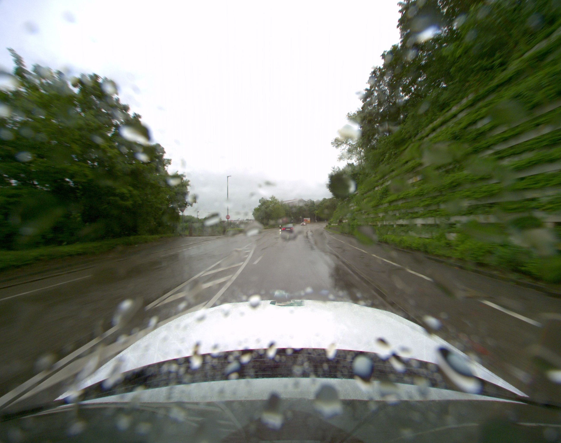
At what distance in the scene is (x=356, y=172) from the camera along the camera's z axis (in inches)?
1144

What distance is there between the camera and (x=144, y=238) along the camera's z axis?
13306 millimetres

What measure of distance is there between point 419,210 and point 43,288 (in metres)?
12.7

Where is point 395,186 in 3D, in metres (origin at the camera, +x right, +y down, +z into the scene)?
(7.40, -2.24, 13.32)

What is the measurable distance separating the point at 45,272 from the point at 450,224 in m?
13.0

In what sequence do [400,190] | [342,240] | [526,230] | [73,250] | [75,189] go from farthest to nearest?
1. [342,240]
2. [400,190]
3. [75,189]
4. [73,250]
5. [526,230]

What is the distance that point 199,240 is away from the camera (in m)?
17.3

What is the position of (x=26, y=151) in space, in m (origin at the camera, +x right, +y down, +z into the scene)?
(-9.36, -2.54, 7.90)

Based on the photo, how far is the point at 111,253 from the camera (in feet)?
31.1

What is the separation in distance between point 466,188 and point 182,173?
810 inches

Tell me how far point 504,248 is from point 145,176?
14.1 meters

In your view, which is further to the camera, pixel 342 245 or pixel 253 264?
pixel 342 245

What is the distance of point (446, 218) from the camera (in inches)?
299

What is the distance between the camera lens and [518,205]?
16.9 ft

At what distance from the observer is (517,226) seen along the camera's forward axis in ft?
17.2

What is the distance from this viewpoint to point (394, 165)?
1387 centimetres

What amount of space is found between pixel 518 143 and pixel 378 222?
8983 mm

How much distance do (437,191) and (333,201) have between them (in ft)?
135

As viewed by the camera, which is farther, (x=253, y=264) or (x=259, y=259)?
(x=259, y=259)

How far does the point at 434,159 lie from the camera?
9.86 meters

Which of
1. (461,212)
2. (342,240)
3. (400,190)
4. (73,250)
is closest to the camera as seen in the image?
(461,212)

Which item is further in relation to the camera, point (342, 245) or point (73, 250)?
point (342, 245)

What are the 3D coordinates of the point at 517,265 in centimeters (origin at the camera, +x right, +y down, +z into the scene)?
(496, 92, 431)
